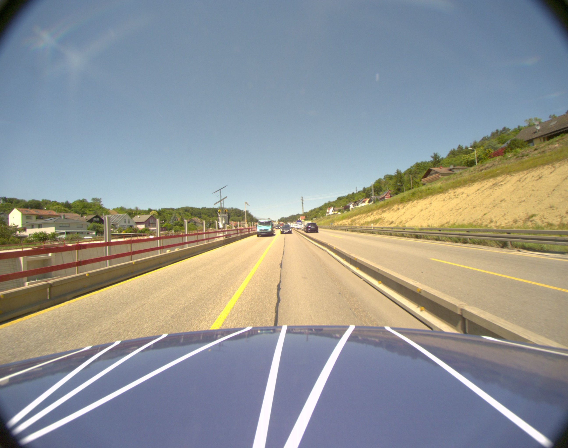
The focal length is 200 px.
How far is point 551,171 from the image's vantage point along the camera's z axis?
1508 cm

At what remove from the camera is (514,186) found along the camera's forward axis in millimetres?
16531

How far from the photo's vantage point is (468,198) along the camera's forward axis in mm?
19702

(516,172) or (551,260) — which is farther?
(516,172)

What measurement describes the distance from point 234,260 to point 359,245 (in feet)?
28.7

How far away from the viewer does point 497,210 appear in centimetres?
1510

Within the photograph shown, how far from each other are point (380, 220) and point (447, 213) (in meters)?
12.7

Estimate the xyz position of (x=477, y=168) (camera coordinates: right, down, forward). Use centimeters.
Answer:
(3393, -1009, 3514)

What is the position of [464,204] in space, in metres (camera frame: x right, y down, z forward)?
(17.26, -2.08, 19.16)

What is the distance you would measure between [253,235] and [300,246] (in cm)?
1643

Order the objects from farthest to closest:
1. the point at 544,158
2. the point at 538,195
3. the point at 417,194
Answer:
the point at 417,194
the point at 544,158
the point at 538,195

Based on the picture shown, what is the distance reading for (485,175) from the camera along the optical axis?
21612 mm

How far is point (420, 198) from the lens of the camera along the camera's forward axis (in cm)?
2931

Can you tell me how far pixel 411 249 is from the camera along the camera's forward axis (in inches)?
437

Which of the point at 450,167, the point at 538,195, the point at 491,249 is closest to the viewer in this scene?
the point at 491,249

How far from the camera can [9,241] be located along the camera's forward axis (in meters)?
40.7

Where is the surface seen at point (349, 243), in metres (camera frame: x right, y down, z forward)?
(4.97, 1.31, 15.46)

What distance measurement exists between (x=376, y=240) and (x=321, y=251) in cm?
782

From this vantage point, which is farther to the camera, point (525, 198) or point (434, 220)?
point (434, 220)

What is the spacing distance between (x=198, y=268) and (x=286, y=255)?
431 cm

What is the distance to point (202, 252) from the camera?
11952 millimetres

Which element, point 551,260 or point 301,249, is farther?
point 301,249

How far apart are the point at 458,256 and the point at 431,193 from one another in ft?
79.1
